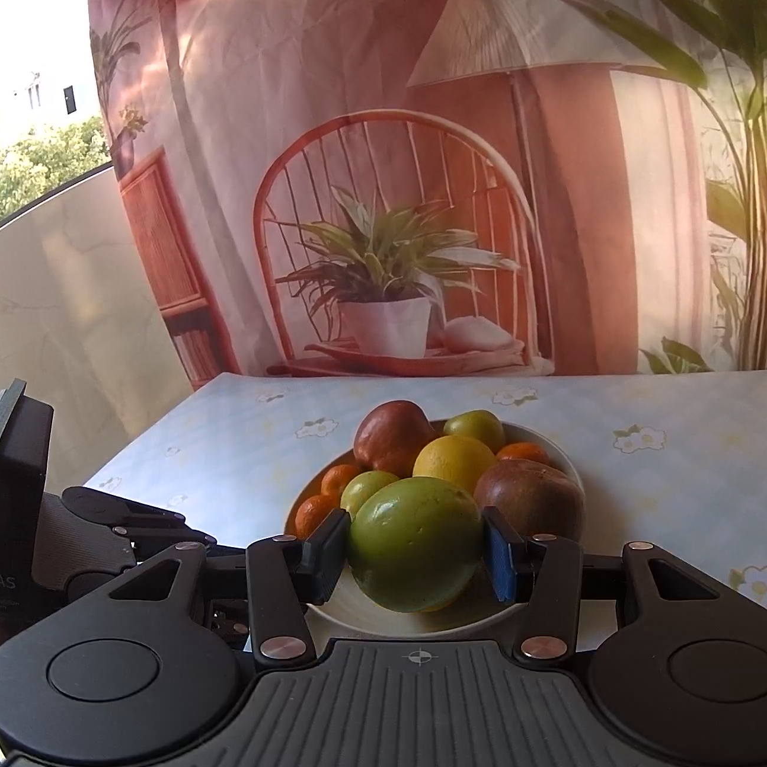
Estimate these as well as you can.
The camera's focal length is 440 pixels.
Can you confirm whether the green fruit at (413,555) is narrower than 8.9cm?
Yep
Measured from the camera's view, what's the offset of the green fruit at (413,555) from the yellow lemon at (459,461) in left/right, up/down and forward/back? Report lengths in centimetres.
2.5 left / 1.1 down / 13.3 back
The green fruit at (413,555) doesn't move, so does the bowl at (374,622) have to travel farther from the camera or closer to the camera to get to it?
closer
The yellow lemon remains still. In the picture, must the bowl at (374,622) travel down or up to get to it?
up
